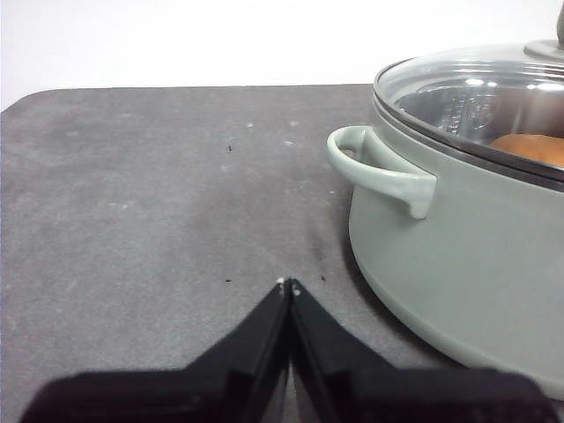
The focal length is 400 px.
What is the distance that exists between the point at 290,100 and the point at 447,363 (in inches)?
20.22

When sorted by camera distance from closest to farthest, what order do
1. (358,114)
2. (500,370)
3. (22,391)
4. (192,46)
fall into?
(500,370) → (22,391) → (358,114) → (192,46)

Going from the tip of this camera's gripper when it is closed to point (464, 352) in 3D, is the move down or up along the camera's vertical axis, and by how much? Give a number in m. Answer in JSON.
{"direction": "down", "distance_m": 0.049}

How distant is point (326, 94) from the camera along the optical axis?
699 millimetres

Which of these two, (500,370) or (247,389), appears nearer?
(247,389)

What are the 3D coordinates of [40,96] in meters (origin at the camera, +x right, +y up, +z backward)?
(-0.415, 0.194, -0.674)

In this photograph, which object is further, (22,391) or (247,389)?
(22,391)

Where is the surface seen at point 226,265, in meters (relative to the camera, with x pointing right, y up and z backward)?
(-0.050, -0.044, -0.326)

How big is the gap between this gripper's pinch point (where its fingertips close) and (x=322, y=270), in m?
0.194

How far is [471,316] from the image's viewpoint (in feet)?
0.680

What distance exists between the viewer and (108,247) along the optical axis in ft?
1.124

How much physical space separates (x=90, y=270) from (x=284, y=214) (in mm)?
174

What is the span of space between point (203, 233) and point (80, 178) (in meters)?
0.179

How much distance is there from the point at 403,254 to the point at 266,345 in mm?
160

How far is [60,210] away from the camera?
38.8 cm

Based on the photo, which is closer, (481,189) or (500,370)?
(481,189)

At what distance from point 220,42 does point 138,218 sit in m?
0.438

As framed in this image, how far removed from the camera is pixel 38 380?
23.9 cm

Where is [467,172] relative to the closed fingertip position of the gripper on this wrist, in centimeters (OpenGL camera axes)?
(8.2, 4.5, -5.2)

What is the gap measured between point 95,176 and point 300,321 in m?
0.413

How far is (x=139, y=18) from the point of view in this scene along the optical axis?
2.179 ft

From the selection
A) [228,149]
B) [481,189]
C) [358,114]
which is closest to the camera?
[481,189]

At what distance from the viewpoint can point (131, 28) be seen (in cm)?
67.0

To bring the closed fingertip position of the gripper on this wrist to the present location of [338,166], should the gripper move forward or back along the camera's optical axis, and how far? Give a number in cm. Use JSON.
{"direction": "forward", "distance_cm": 8.1}

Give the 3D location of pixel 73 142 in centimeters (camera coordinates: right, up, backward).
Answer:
(-27.7, 9.0, -51.9)

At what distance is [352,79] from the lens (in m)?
0.760

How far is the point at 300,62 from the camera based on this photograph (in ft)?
2.394
